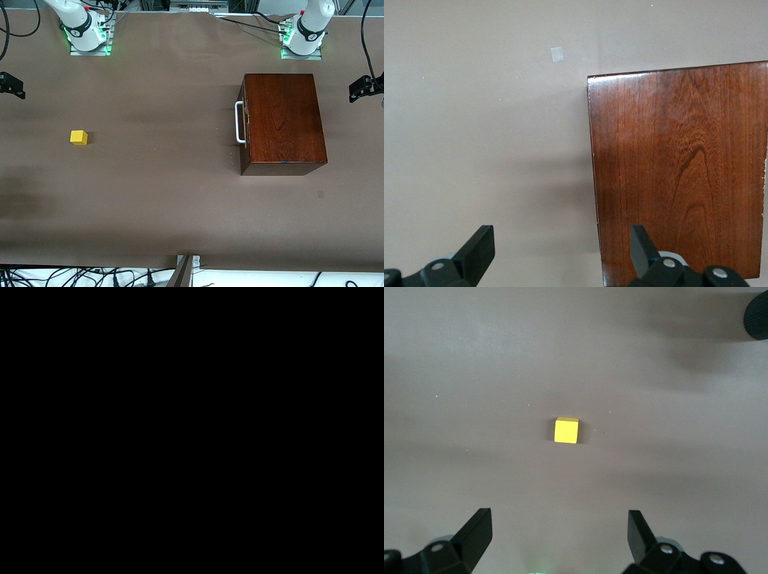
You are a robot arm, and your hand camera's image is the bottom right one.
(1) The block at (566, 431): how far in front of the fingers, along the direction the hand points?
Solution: 35.3 centimeters
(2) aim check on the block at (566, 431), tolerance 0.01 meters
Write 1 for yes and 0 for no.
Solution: 0
